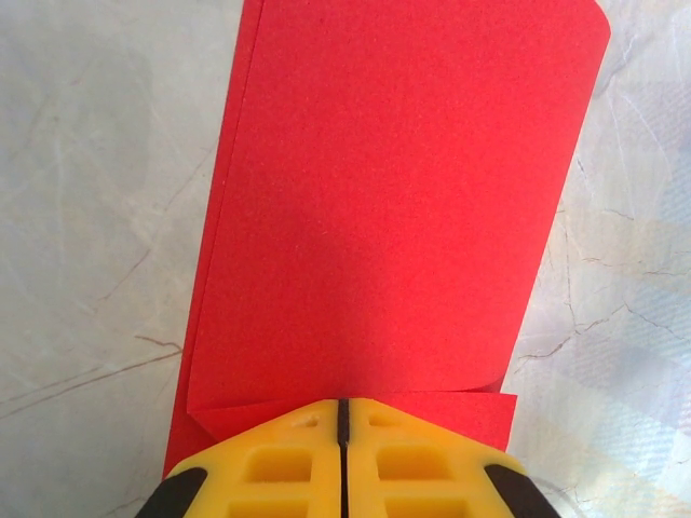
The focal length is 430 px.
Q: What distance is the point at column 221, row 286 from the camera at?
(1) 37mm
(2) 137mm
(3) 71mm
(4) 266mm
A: 3
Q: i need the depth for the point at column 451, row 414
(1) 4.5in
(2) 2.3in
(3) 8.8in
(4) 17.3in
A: 1
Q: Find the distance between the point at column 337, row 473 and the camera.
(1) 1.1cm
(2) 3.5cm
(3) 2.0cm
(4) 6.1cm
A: 4
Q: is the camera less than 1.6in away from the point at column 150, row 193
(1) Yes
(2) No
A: 2
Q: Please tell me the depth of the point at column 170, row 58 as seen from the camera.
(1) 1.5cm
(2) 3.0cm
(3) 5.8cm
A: 3
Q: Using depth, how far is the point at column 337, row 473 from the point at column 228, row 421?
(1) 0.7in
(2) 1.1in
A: 2
